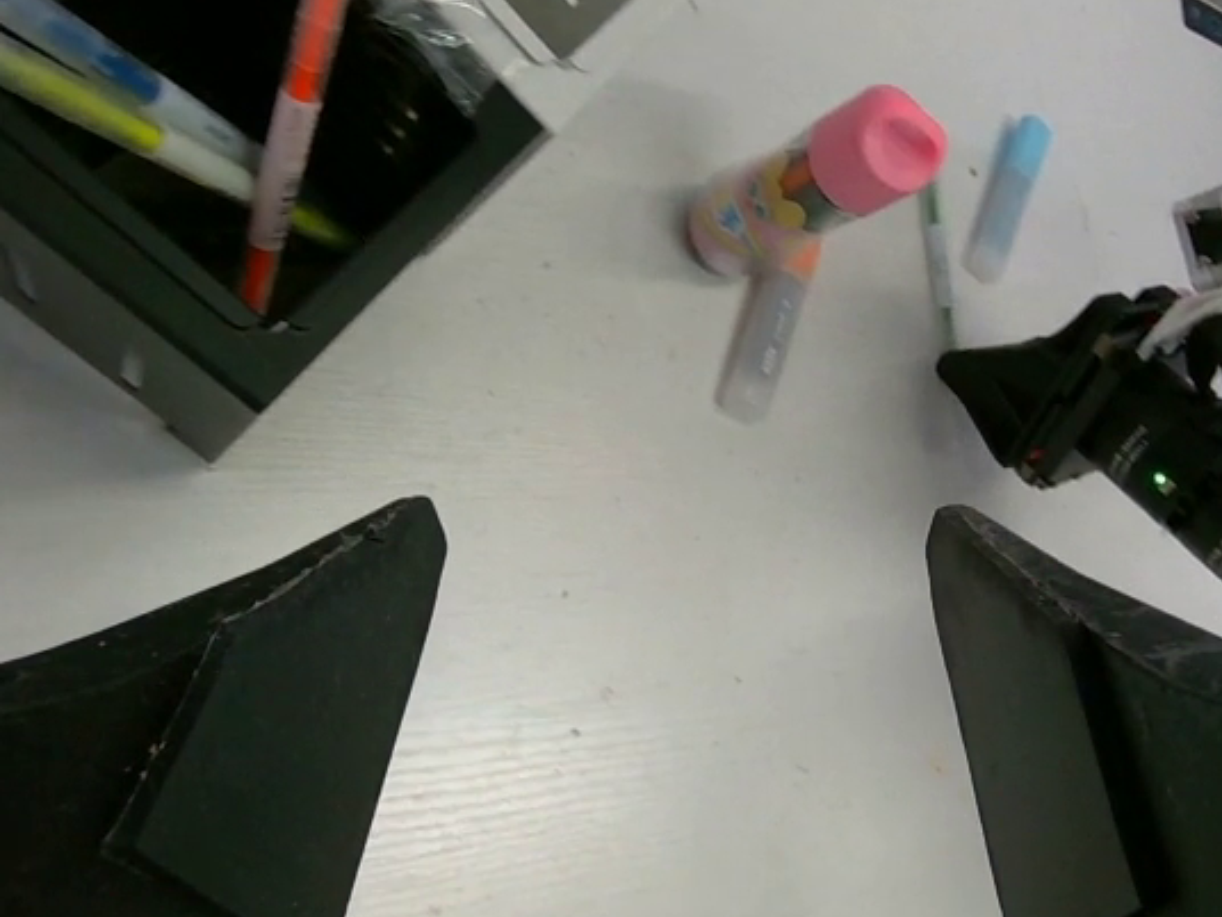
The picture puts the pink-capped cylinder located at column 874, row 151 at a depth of 12.7 inches.
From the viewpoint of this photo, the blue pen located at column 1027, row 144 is 21.8 inches away.
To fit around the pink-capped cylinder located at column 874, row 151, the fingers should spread 1.5 inches.
